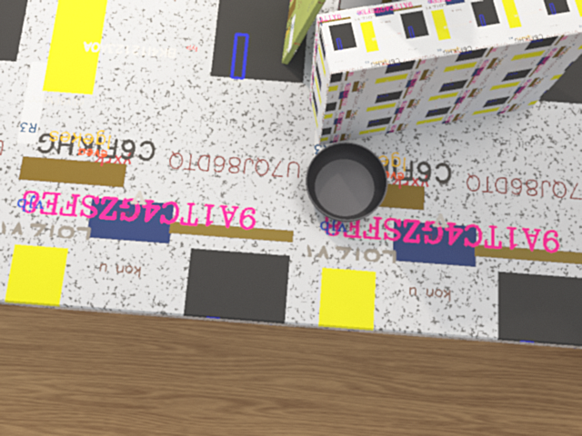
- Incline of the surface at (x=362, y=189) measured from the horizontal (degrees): 0
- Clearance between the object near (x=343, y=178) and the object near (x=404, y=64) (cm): 0.9
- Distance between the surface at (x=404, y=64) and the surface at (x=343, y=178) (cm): 16.2
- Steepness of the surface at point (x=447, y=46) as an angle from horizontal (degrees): 0
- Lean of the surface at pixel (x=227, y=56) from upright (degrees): 90
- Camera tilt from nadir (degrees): 14
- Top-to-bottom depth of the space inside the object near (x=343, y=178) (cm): 2.2
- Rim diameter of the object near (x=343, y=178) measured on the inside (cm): 7.6
